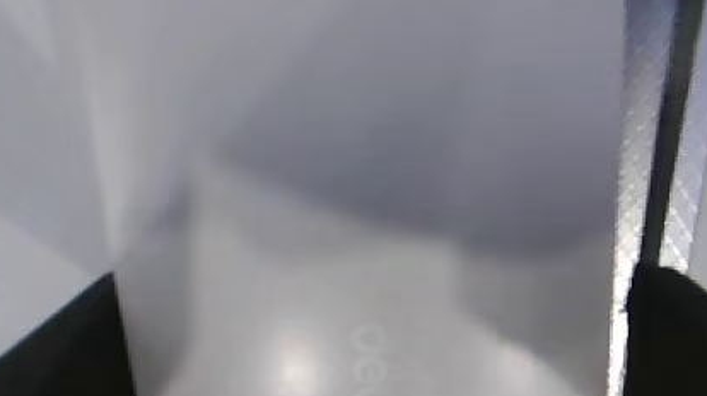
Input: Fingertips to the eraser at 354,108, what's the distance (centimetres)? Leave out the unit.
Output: 3.7
